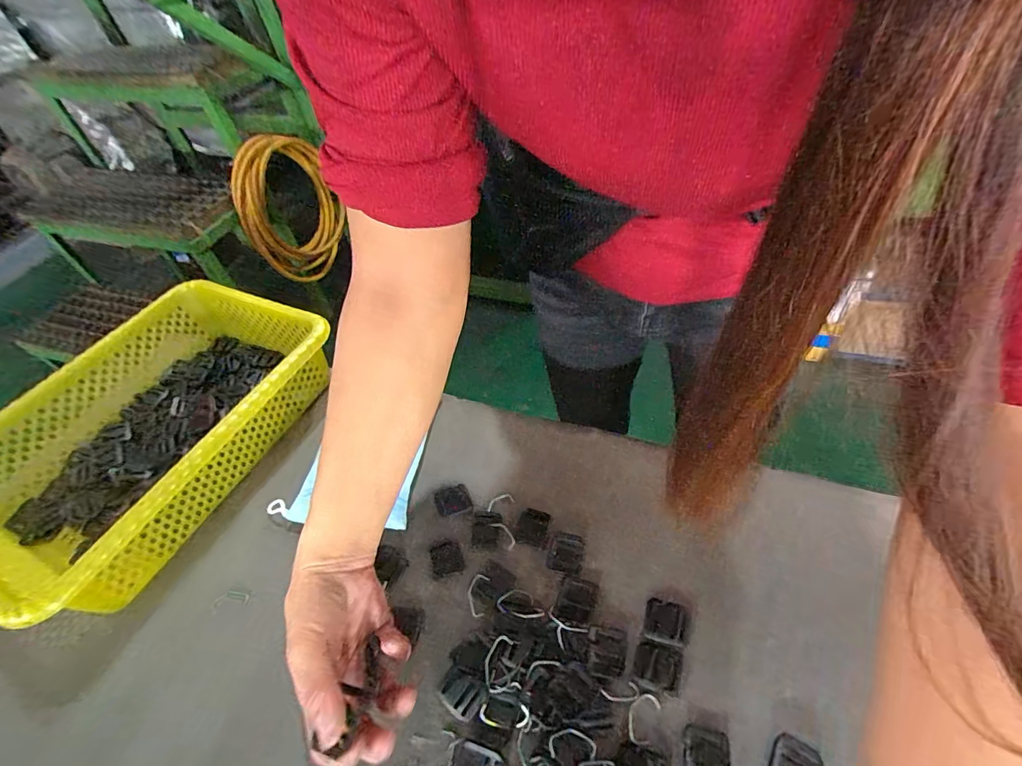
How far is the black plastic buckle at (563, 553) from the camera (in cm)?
40.6
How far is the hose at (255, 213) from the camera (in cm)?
129.1
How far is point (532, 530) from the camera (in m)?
0.42
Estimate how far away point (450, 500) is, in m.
0.44
